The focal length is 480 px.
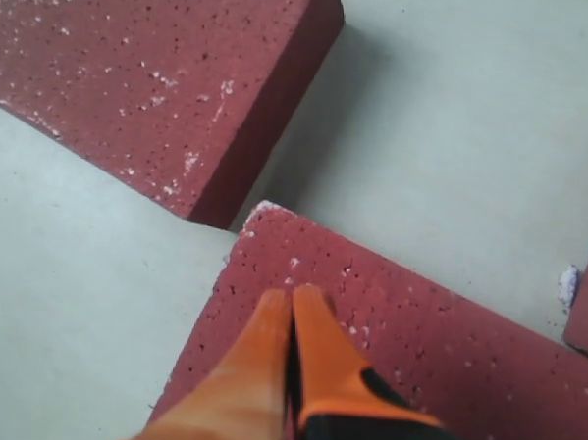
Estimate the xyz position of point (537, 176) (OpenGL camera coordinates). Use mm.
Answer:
(106, 19, -211)

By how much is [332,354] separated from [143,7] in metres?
0.174

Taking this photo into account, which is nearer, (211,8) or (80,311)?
(211,8)

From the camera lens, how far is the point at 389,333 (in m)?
0.173

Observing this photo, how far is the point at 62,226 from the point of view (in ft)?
0.827

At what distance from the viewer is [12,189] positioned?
259 mm

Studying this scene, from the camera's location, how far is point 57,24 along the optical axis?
0.206 metres

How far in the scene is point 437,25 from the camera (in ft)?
0.737

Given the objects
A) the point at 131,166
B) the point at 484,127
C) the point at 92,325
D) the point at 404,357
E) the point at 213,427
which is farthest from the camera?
the point at 92,325

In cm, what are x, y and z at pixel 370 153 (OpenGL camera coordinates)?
(3.6, 3.1, -22.5)

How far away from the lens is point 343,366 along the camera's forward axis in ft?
0.272

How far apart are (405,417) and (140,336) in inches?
7.65

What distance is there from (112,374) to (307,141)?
0.147m

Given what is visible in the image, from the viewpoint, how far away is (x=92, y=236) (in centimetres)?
24.8

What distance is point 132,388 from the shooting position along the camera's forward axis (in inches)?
9.33

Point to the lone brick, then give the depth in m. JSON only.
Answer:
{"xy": [152, 79], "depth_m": 0.196}

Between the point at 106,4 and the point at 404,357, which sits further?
the point at 106,4

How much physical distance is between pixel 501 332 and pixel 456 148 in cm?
8.9
